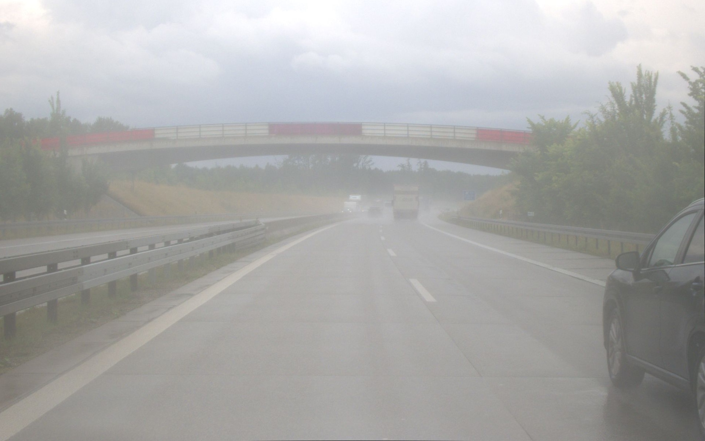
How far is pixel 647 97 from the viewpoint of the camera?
168 ft

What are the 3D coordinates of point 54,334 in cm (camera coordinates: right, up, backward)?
(-341, -136, -1452)

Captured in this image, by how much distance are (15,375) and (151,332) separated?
369 cm

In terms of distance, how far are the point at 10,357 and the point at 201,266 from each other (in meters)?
17.1

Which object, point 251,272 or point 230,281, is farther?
point 251,272

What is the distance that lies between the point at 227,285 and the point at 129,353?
1076cm

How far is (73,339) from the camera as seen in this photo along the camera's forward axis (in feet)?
47.2

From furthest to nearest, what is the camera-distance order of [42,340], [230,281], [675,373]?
[230,281]
[42,340]
[675,373]

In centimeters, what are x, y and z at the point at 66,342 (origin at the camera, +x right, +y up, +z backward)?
(-312, -138, -1383)

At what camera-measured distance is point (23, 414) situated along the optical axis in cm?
890

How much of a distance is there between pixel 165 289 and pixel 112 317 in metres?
5.67

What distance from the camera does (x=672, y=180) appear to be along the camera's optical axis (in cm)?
4534

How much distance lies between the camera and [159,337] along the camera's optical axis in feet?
46.5

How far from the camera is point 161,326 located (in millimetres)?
15334

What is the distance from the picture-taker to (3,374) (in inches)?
438

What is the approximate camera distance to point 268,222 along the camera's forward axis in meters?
51.2

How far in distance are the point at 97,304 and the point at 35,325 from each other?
268 centimetres

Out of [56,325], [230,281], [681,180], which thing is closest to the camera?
[56,325]

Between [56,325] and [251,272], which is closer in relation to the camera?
[56,325]

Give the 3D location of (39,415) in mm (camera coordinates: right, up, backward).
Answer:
(-2226, -1417, -9011)

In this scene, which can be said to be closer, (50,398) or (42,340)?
(50,398)

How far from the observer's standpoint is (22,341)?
1359cm

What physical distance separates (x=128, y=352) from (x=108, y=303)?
6.07 m
